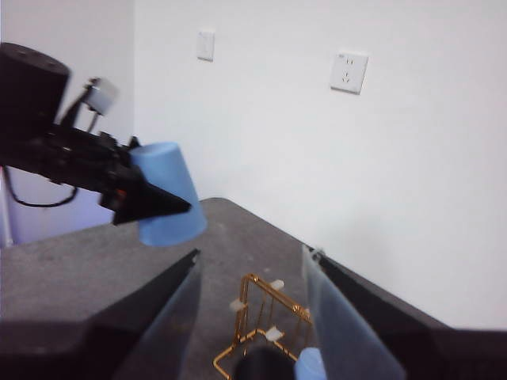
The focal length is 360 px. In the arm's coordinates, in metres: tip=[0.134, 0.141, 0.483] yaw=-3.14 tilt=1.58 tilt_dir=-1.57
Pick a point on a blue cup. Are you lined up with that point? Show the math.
Blue cup: pixel (161, 161)
Where the gripper would land if it went straight down: (245, 350)
Error right in the picture ≈ -0.096 m
Error up in the picture ≈ 0.255 m
Picture right, in the arm's axes = (cos(yaw), sin(yaw)) = (cos(-3.14), sin(-3.14)) = (-1.000, -0.002)
Picture up, in the arm's axes = (-sin(yaw), cos(yaw)) = (0.002, -1.000)
Move = error right × picture right + error up × picture up = -0.096 × (-1.000, -0.002) + 0.255 × (0.002, -1.000) = (0.097, -0.255) m
New position = tip + move = (0.134, 0.141) + (0.097, -0.255) = (0.231, -0.114) m
Distance to move = √(0.097² + (-0.255)²) = 0.273 m
Lined up (within 0.02 m)? 0.273 ≥ 0.02, so no
